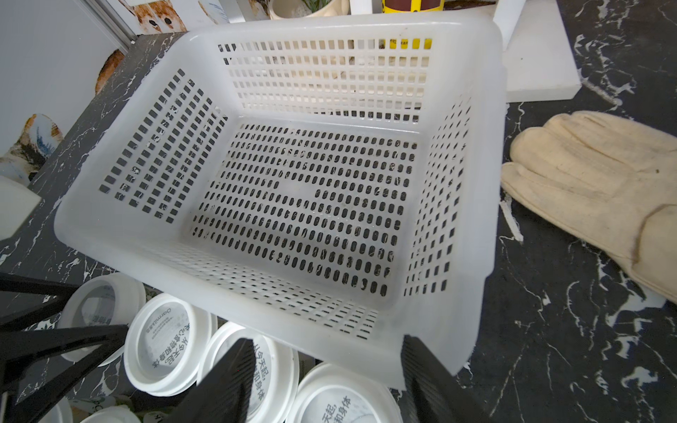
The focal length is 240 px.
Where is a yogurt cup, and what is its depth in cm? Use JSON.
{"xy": [172, 328], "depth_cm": 18.8}
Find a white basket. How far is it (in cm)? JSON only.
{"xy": [344, 113], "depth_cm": 30.1}
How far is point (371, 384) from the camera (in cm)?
14.4
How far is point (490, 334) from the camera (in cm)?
19.8
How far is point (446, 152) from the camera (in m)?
0.20
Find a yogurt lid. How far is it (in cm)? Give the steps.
Location: (337, 395)
Opposite edges: (297, 392), (390, 392)
Apparent size = 390 − 297 = 93 px
True size ≈ 5.8 cm
Distance from the camera = focal length × true size ÷ apparent size = 240 × 5.8 ÷ 93 = 15.0 cm
